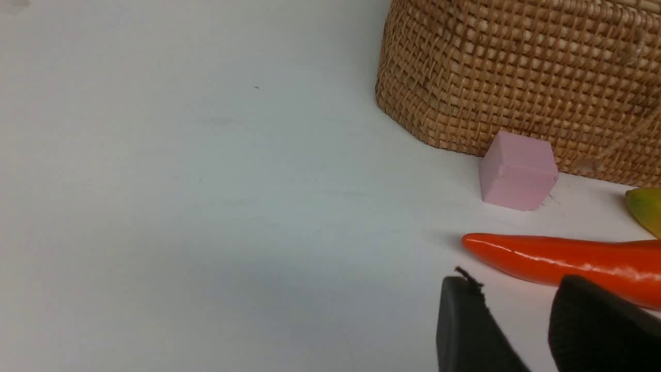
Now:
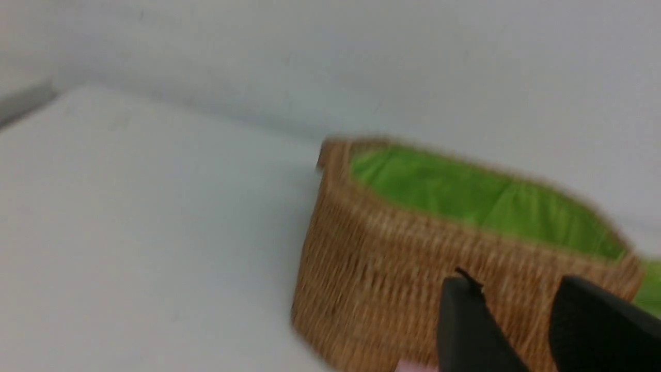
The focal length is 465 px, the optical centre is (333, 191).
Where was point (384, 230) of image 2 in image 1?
out of view
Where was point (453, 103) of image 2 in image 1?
out of view
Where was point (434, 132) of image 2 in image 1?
out of view
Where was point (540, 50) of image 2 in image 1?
out of view
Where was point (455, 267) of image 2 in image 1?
[579, 35]
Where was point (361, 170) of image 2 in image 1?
out of view
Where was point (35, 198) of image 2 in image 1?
out of view
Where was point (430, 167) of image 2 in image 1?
out of view
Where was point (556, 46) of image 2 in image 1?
out of view
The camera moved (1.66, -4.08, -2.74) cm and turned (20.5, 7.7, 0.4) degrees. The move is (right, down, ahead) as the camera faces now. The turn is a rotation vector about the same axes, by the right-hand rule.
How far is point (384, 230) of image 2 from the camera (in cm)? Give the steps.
Match in image 1: out of view, so can't triangulate
Depth ~ 31.9 cm
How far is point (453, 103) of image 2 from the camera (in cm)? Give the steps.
Match in image 1: out of view, so can't triangulate
Depth ~ 70.9 cm
